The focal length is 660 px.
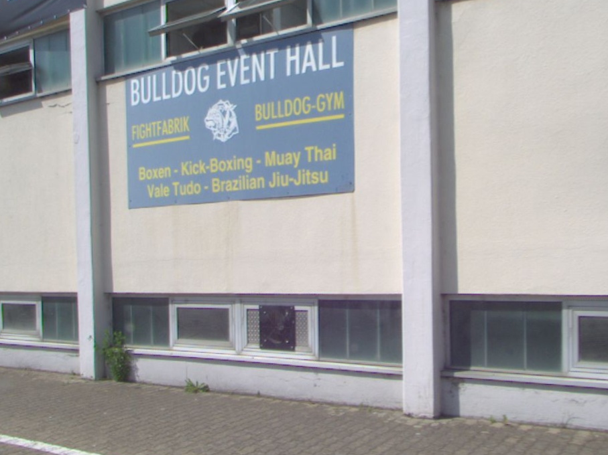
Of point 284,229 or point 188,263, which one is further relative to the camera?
point 188,263

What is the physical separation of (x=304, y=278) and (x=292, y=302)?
28 centimetres

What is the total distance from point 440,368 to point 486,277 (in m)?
0.84

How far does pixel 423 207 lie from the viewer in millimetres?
5569

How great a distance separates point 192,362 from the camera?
7160 mm

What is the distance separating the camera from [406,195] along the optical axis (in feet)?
18.6

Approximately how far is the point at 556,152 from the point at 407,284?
1581 mm

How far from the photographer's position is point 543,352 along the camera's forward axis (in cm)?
513

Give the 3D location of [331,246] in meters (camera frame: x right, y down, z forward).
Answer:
(0.27, 0.18, 6.26)

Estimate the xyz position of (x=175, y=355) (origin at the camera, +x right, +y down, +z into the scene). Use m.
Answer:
(-1.41, 1.36, 7.24)

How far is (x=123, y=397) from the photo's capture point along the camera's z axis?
682 cm

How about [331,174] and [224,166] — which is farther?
[224,166]

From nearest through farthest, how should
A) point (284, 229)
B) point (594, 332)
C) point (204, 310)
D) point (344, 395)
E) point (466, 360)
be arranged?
point (594, 332)
point (466, 360)
point (344, 395)
point (284, 229)
point (204, 310)

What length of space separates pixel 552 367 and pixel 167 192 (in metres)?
4.44

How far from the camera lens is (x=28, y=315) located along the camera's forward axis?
894cm

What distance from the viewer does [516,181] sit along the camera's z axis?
5.30 m

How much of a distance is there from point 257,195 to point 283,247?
0.60 m

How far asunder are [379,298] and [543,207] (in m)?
1.64

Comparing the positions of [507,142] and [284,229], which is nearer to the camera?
[507,142]

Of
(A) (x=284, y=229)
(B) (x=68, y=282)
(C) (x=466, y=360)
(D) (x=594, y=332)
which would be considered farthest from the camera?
(B) (x=68, y=282)

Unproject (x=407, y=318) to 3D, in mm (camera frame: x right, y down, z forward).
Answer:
(893, 752, 5597)

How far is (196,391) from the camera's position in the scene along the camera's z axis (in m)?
7.05

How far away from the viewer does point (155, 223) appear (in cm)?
753
